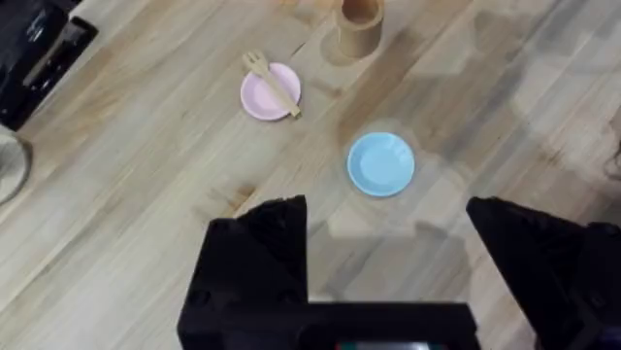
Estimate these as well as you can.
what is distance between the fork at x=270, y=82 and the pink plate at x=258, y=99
2.7 centimeters
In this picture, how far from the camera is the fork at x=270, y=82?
46.0 centimeters
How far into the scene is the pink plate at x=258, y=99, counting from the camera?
46.6 centimeters
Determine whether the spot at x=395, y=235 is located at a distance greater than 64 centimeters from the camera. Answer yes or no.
No
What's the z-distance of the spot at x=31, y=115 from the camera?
49.7 centimeters
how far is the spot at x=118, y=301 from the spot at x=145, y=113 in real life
24.3 centimeters
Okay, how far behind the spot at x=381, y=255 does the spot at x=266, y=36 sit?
8.3 centimeters
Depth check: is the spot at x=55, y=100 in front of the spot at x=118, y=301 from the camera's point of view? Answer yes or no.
No
